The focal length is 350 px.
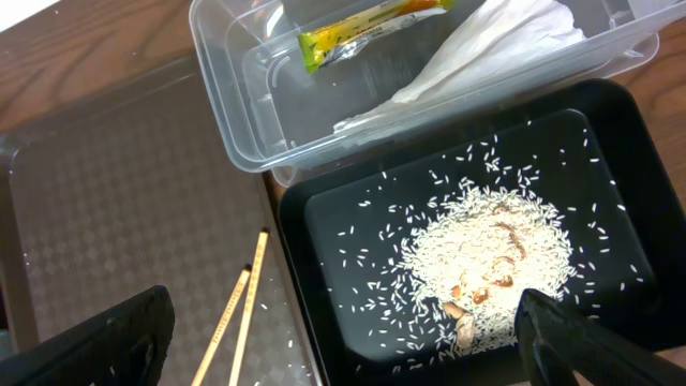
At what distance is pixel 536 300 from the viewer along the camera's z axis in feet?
0.277

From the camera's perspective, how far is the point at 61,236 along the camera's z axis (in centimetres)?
36.0

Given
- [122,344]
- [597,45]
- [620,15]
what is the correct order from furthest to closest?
[620,15] > [597,45] > [122,344]

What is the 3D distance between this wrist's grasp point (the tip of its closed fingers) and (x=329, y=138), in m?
0.166

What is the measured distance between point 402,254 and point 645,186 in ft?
0.609

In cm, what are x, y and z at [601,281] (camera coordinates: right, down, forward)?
(20.5, 7.0, 26.9)

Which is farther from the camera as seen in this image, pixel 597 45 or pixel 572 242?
pixel 572 242

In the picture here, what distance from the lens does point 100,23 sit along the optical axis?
36.7 cm

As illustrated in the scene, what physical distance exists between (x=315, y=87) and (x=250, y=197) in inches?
4.67

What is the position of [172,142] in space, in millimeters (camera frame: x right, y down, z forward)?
(-167, -49, 344)

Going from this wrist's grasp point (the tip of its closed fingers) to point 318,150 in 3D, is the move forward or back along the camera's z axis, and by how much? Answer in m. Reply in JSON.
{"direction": "forward", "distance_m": 0.150}

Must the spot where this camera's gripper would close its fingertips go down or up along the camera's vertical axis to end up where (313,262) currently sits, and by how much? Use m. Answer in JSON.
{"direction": "down", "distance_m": 0.027}

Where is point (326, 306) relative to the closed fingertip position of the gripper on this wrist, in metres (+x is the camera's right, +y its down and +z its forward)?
(-0.011, 0.065, 0.208)

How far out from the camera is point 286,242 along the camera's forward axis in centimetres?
28.6

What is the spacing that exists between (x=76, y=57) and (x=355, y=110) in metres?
0.312

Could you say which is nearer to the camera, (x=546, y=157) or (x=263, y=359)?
(x=546, y=157)

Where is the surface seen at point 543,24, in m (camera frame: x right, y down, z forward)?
(0.163, -0.133, 0.274)

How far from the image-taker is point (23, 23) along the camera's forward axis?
0.385 metres

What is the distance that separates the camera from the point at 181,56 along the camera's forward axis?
0.347 meters

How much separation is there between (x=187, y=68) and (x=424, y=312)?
0.322 m

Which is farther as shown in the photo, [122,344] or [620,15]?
[620,15]

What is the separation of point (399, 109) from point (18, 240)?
16.52 inches

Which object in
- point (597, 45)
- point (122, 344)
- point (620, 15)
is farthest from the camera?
point (620, 15)

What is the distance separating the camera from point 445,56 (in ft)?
0.912

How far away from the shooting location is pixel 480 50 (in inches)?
10.92

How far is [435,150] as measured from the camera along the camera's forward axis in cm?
29.6

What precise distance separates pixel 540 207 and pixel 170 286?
0.340 m
